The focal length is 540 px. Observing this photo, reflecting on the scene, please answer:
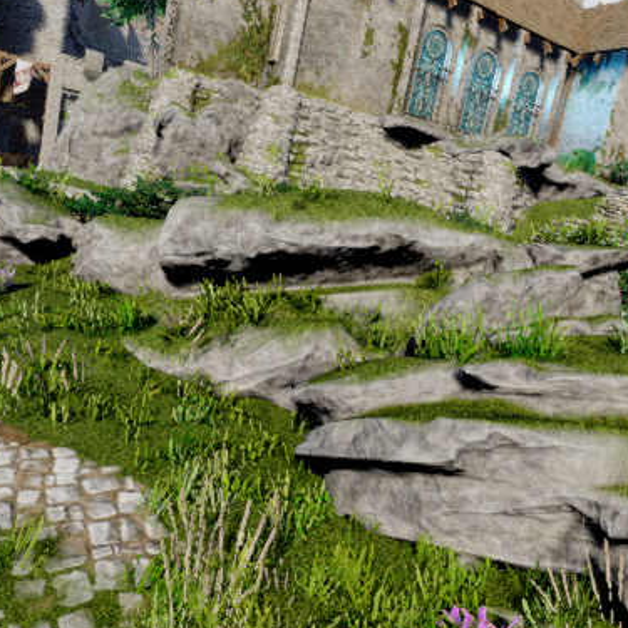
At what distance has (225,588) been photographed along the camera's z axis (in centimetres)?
535

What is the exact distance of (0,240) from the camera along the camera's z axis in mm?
12902

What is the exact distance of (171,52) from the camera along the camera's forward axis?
2386 cm

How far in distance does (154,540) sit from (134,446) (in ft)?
6.23

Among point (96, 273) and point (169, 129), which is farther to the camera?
point (169, 129)

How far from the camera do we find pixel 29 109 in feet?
162

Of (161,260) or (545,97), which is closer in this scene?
(161,260)

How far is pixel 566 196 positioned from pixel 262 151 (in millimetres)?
12601

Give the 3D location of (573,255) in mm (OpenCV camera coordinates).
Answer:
(4830, -1108, 9542)

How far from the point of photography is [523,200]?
20137mm

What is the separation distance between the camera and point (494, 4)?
878 inches

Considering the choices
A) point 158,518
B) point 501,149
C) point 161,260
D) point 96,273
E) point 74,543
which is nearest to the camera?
point 74,543

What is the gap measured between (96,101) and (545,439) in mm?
29027

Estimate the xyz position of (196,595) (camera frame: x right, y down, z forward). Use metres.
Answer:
(-1.03, 2.50, 5.13)

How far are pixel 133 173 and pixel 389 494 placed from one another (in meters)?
17.5

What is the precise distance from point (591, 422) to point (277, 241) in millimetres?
6514

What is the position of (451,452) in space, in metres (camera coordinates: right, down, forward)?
(1.45, 1.42, 5.61)

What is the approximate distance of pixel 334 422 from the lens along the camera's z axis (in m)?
6.95

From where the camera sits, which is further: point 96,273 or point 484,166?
point 484,166

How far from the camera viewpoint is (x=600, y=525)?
16.9 ft

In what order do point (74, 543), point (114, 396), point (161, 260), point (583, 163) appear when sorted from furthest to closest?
point (583, 163) > point (161, 260) > point (114, 396) > point (74, 543)

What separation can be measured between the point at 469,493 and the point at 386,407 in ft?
5.40

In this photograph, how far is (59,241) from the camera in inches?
529
